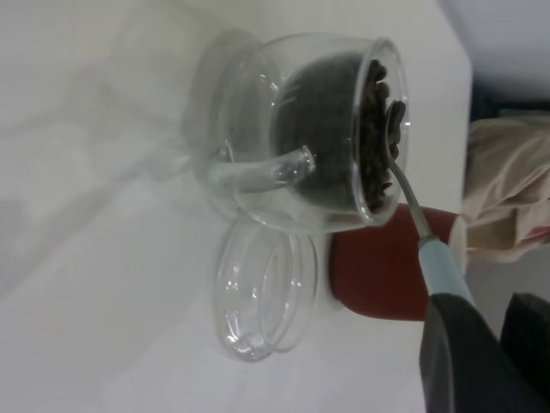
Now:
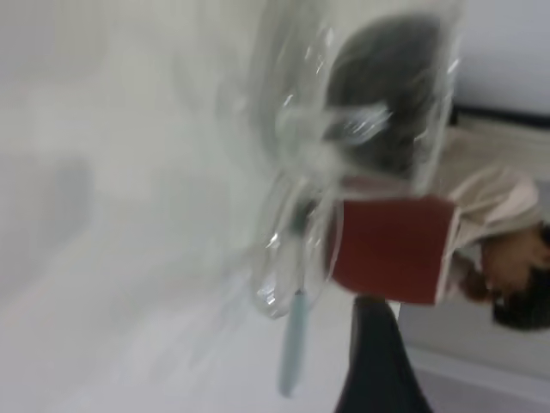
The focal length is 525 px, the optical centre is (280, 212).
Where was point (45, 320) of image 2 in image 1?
out of view
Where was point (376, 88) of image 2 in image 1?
[308, 129]
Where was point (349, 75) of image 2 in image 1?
[284, 118]
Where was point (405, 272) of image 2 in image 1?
[404, 294]
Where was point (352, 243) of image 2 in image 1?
[349, 268]
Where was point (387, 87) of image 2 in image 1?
[317, 127]
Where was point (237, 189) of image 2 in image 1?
[198, 237]
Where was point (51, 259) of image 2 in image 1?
out of view
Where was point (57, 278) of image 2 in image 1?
out of view
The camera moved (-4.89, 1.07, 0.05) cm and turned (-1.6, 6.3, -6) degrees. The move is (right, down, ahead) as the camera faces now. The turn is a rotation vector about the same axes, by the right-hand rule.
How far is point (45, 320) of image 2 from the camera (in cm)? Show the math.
In image 1: out of view, so can't triangulate
Depth ~ 16.2 cm
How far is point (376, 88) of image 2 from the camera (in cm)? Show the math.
In image 1: (308, 129)
Lens distortion: small
Without the rotation = (308, 129) rotated by (1.6, -6.3, 6) degrees = (260, 114)
Shift in x = 260 - 376 = -116 px
Pixels from centre = 260 - 280 = -20 px
Depth = (focal length * move right - pixels from centre * move ahead) / shift = (525 * (-4.89) - (-20) * 0.05) / (-116) = (-2567.25 - (-1)) / (-116) = -2566.25 / (-116) = 22.1 cm
